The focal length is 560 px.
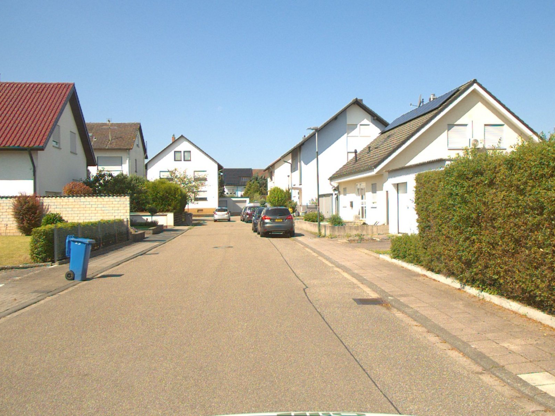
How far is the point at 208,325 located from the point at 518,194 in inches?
171

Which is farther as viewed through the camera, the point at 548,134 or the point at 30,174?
the point at 30,174

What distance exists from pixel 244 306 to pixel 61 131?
27.0 m

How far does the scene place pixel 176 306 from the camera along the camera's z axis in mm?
8769

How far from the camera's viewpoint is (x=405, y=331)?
6.99 metres

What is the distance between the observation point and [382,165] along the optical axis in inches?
1138

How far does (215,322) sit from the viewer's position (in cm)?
748

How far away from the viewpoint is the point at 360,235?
1027 inches

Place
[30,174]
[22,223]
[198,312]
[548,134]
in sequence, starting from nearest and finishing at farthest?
[548,134], [198,312], [22,223], [30,174]

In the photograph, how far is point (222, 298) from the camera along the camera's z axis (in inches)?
376

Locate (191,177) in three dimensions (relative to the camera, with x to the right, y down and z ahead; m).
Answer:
(-10.17, -3.45, 66.58)

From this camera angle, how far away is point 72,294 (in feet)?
33.9

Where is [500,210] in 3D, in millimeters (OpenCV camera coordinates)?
(3101, 38, 7718)

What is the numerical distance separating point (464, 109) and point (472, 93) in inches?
36.5

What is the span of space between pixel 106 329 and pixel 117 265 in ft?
28.3

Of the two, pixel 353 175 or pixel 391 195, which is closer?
pixel 391 195

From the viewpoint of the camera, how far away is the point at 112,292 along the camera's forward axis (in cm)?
1052

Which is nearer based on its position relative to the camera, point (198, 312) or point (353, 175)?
point (198, 312)

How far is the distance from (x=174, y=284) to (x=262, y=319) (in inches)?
164

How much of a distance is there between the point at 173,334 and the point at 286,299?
277cm

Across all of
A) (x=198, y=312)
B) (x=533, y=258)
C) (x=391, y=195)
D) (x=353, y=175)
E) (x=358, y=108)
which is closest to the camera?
(x=533, y=258)

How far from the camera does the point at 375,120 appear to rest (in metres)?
56.7

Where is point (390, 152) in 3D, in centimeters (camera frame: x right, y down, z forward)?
(586, -275, 2894)
